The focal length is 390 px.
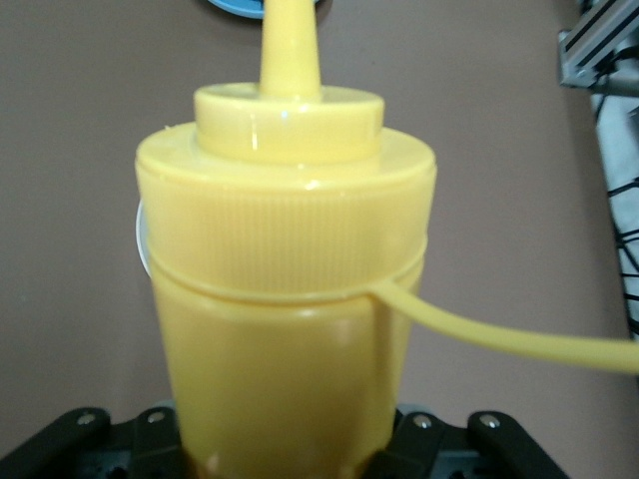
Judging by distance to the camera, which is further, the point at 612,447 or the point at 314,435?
the point at 612,447

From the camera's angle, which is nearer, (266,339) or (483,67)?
(266,339)

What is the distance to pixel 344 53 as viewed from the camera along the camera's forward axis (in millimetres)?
465

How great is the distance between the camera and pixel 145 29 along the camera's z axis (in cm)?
44.3

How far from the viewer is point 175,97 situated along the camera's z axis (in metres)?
0.42

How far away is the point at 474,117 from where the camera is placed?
46.2 cm

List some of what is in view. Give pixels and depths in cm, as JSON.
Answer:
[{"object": "bottle", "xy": [285, 290], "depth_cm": 6.5}]

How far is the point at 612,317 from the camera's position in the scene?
0.41 m

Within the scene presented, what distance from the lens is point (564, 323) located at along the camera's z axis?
40.5 centimetres

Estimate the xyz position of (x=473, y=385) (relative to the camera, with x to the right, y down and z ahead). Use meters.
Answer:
(0.149, 0.142, 0.376)

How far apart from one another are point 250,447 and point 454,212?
38.8 cm

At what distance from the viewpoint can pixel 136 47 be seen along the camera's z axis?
43.6cm

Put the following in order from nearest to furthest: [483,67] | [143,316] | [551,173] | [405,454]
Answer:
[405,454] → [143,316] → [551,173] → [483,67]

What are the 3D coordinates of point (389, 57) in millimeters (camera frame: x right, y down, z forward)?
(83, -226, 471)

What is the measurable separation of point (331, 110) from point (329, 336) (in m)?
0.04

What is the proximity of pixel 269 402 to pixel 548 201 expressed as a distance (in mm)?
465

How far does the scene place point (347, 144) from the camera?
0.07 meters

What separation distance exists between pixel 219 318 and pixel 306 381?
21mm
